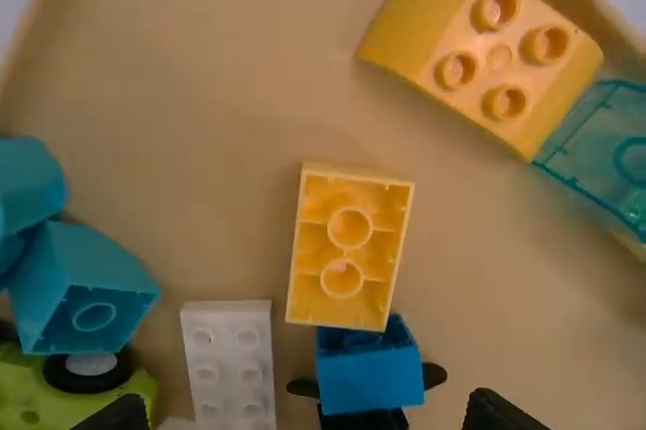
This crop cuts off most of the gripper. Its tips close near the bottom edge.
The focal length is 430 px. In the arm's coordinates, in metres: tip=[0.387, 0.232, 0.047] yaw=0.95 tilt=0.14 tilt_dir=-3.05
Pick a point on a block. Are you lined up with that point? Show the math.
Block: at (500, 58)
Where the gripper would land: (319, 319)
Gap right in the picture ≈ 0.047 m
Gap up in the picture ≈ 0.075 m
Picture right, in the arm's axes = (cos(yaw), sin(yaw)) = (cos(0.95), sin(0.95)) = (0.582, 0.813)
Picture up, in the arm's axes = (-sin(yaw), cos(yaw)) = (-0.813, 0.582)
Move = gap right * picture right + gap up * picture up = 0.047 * (0.582, 0.813) + 0.075 * (-0.813, 0.582) = (-0.034, 0.082) m
Target = tip + move = (0.387, 0.232) + (-0.034, 0.082) = (0.353, 0.314) m
Length of the move = sqrt((-0.034)^2 + 0.082^2) = 0.089 m
Lined up (within 0.02 m)? 0.089 >= 0.02, so no
